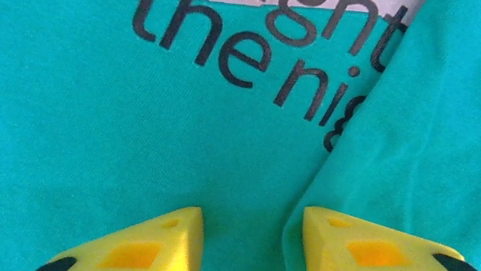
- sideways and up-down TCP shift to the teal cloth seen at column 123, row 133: Left 3.3 centimeters and up 3.1 centimeters
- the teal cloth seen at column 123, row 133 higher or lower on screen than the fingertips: Higher
